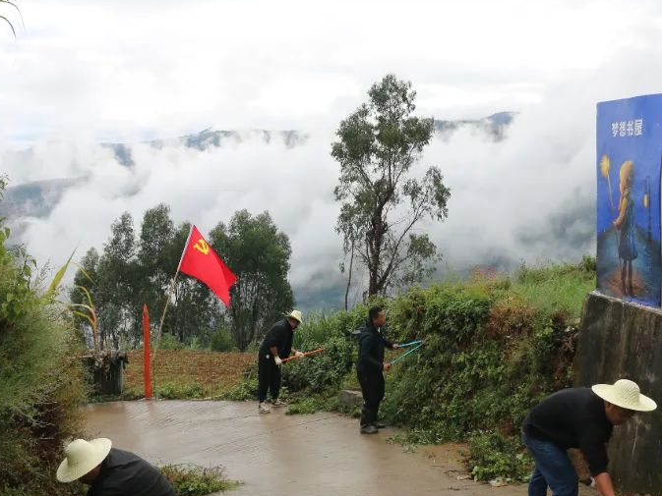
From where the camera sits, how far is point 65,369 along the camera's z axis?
28.9 feet

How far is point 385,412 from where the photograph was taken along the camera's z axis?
14.0 meters

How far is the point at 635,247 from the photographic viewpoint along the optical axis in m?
10.2

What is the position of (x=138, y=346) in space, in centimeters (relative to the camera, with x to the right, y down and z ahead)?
(-477, 243, 2431)

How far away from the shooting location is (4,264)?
7.61 m

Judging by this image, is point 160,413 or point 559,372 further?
point 160,413

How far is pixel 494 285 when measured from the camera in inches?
568

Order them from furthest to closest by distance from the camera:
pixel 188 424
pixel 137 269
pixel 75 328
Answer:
pixel 137 269 > pixel 188 424 > pixel 75 328

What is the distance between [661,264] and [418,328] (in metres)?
4.94

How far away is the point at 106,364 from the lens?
17.5 m

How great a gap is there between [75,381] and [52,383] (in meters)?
1.00

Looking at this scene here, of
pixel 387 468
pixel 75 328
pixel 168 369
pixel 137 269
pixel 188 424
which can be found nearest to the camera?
pixel 75 328

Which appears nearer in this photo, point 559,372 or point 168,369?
point 559,372

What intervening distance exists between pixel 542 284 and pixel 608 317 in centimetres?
487

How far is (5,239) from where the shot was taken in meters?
7.68

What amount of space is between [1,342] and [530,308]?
6.80 metres

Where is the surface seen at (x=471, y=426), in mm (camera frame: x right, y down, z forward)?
(1748, 2230, 12427)

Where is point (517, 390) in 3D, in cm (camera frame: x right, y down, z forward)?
(223, 170, 1195)

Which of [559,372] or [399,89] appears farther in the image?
[399,89]

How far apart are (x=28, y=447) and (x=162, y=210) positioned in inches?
1923

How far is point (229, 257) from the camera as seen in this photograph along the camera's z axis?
56299 millimetres

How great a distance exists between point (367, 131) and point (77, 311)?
27931 mm

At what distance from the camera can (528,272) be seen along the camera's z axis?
1871 cm
